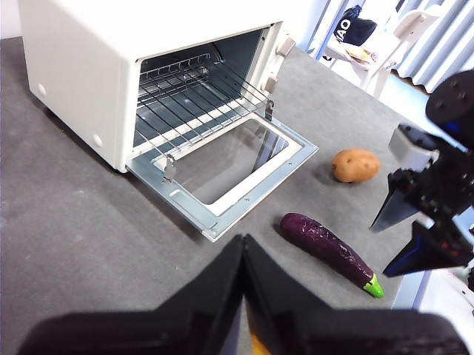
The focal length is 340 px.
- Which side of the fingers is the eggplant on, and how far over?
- right 0.12 m
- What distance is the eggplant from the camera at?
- 0.47 m
